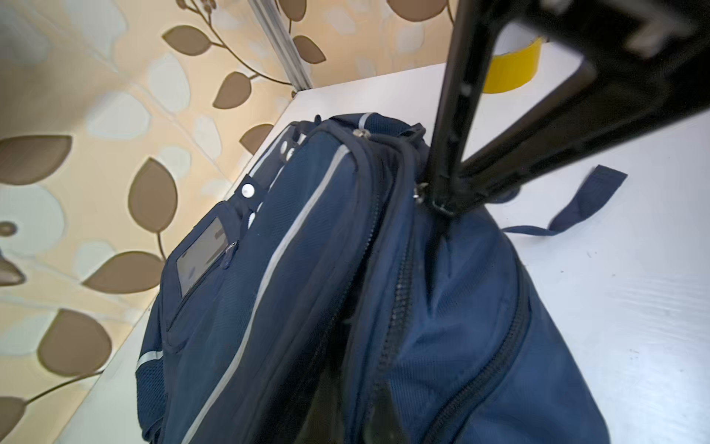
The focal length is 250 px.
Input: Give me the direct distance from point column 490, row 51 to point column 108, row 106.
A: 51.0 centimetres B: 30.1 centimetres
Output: A
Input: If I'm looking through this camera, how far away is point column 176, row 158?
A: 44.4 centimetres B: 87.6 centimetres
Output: A
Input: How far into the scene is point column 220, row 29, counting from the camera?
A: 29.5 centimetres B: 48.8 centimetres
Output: B
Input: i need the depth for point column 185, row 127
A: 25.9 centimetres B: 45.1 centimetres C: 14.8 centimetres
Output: B
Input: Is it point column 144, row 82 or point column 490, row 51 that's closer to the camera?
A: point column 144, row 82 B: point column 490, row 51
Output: B
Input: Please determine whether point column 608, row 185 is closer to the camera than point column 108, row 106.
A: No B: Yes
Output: B
